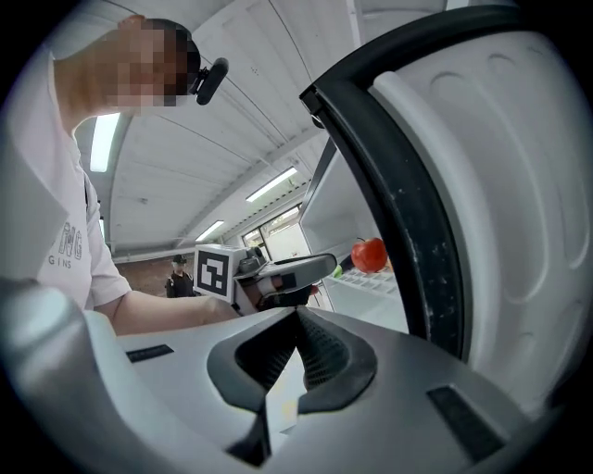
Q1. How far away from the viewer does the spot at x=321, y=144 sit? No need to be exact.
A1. 2.5 m

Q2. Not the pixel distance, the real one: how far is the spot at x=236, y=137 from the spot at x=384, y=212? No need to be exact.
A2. 2.3 m

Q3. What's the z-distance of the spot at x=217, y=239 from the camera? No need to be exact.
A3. 4.3 m

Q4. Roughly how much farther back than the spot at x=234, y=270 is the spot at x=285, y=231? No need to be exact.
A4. 3.7 m

